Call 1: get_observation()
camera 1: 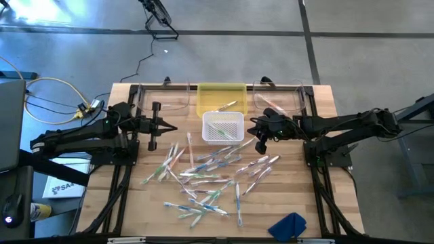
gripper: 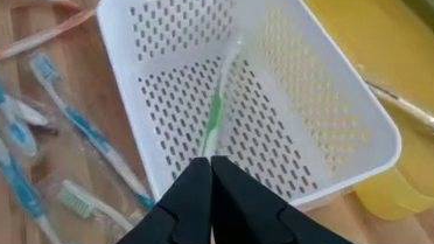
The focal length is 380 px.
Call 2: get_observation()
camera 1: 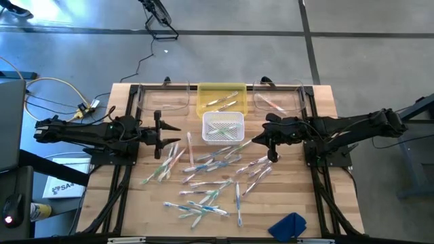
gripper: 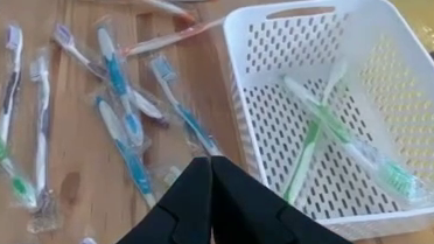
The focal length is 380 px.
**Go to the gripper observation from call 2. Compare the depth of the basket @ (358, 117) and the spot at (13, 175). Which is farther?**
Looks like the basket @ (358, 117).

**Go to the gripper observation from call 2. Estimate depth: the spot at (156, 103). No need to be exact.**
The spot at (156, 103) sits about 0.37 metres away.

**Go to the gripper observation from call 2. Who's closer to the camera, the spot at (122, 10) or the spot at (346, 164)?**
It looks like the spot at (346, 164) is nearer.

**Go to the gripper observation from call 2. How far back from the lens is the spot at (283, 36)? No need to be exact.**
Maybe 0.36 metres.

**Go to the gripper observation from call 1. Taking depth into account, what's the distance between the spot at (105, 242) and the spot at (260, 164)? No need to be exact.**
About 0.13 metres apart.

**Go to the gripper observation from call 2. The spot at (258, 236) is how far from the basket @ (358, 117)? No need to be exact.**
About 0.33 metres apart.

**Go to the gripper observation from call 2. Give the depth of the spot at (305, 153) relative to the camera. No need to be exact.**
0.33 metres.

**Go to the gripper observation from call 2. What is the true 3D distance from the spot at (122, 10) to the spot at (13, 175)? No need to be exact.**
Roughly 0.24 metres in a straight line.

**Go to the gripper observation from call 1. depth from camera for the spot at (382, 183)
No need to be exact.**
Maybe 0.26 metres.

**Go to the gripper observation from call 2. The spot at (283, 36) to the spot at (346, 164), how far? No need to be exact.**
Just about 0.13 metres.

